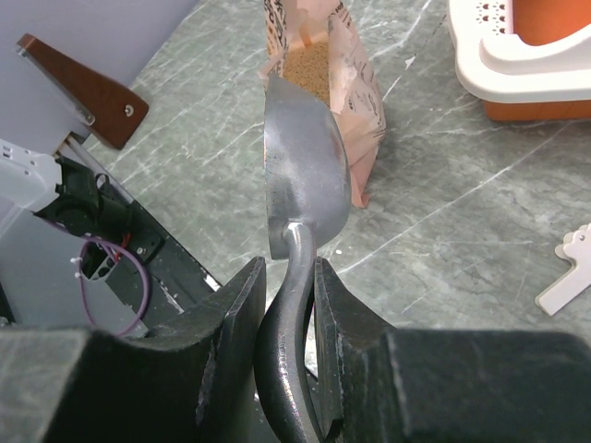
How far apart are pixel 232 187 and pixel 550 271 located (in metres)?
0.423

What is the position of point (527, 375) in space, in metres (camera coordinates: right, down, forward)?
(0.020, 0.013, 0.031)

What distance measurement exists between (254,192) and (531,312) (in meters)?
0.377

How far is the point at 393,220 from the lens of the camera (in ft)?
1.480

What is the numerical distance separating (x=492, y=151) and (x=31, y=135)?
2.681 feet

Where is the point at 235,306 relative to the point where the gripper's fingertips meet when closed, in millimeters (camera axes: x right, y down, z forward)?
(-12, 4, -56)

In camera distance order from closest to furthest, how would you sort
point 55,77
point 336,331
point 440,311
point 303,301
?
point 336,331 → point 303,301 → point 440,311 → point 55,77

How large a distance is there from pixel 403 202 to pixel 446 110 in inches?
5.49

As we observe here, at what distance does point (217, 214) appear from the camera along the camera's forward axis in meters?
0.553

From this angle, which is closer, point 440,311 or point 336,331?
point 336,331

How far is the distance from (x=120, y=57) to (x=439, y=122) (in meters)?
0.658

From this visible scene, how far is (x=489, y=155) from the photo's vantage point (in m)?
0.435

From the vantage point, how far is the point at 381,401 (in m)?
0.040

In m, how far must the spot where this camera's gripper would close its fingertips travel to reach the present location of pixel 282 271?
0.337

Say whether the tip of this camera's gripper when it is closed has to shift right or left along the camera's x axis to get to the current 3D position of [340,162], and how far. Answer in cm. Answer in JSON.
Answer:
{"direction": "right", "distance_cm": 2.3}

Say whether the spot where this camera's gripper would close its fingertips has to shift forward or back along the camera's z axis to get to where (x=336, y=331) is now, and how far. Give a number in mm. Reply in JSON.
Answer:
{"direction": "back", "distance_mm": 75}

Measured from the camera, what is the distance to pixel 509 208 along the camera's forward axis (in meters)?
0.408

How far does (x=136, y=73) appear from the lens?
791 millimetres

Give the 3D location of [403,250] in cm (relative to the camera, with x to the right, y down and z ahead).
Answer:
(12.0, 3.7, 43.4)

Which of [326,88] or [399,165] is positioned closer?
[326,88]

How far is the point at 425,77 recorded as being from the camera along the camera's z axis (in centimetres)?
50.2

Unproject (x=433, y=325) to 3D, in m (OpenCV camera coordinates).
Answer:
(0.143, 0.116, 0.395)

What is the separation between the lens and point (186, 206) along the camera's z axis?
22.89 inches

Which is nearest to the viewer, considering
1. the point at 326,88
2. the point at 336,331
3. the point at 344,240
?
the point at 336,331

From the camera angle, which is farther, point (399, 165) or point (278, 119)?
point (399, 165)

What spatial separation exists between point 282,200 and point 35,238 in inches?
28.71

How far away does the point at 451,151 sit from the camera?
1.490 ft
